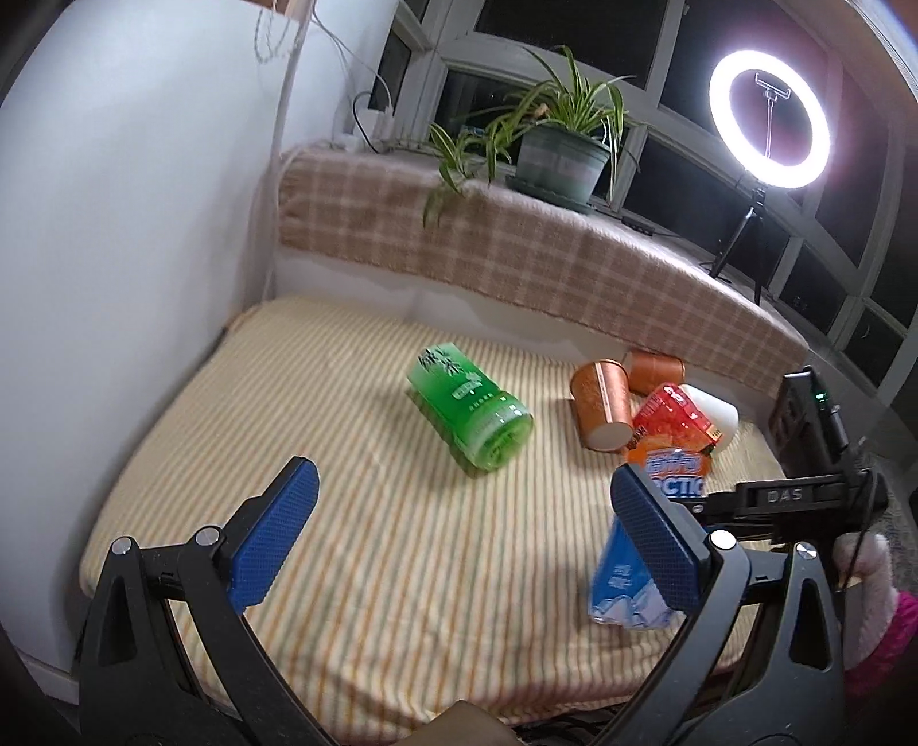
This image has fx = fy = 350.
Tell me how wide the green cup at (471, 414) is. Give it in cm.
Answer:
5.6 centimetres
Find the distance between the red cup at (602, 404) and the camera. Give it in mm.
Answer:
341 millimetres
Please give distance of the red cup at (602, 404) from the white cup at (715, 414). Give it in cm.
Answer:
18.4 centimetres
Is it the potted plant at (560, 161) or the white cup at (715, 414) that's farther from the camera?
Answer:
The potted plant
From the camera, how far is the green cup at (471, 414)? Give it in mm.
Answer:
279 millimetres
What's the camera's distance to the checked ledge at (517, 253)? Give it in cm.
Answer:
41.6 centimetres
